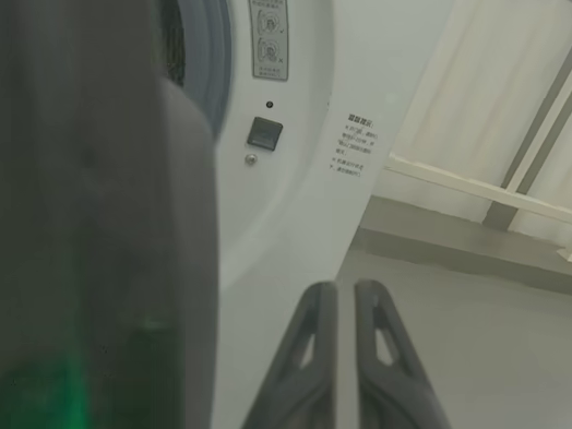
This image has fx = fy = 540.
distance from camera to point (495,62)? That's 139.2 centimeters.
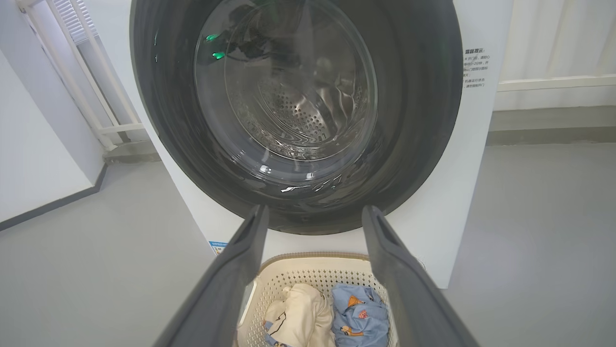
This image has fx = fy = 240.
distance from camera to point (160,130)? That's 42.4 centimeters.
